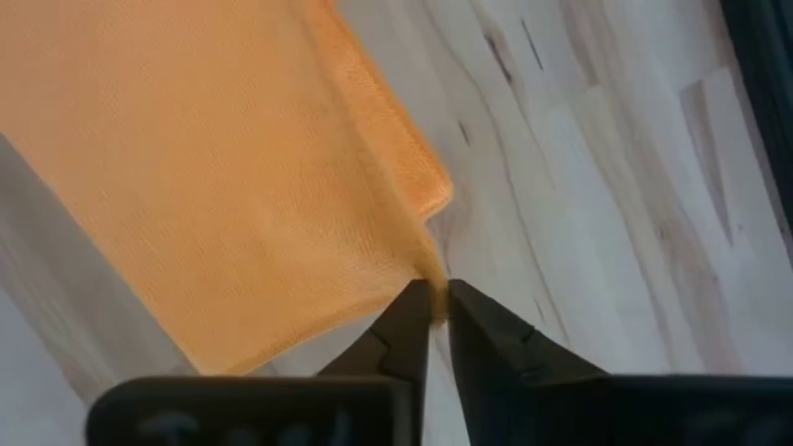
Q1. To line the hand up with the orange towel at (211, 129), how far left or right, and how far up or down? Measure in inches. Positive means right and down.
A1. (-3, -1)

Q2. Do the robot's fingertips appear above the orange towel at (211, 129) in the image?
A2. no

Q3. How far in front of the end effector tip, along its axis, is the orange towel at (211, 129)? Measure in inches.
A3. 3

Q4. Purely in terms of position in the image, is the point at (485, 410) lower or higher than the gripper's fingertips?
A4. lower

